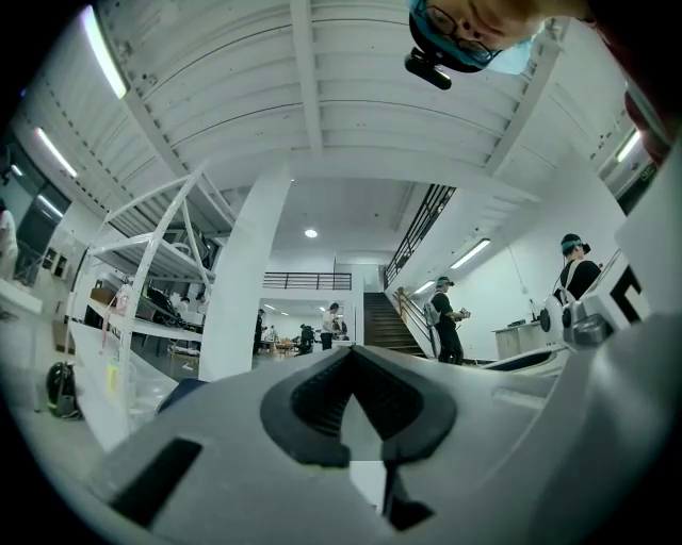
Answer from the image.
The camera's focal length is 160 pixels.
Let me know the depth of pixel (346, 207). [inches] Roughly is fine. Roughly 229 inches.
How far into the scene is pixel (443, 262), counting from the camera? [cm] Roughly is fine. Pixel (443, 262) sits about 375 centimeters away.
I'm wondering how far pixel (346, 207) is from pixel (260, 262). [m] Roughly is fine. That's roughly 5.31 meters.
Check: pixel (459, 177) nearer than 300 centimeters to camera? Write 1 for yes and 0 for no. 1
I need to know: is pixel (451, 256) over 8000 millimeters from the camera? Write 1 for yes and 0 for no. 0
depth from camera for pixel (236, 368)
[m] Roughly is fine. Looks like 0.77 meters.
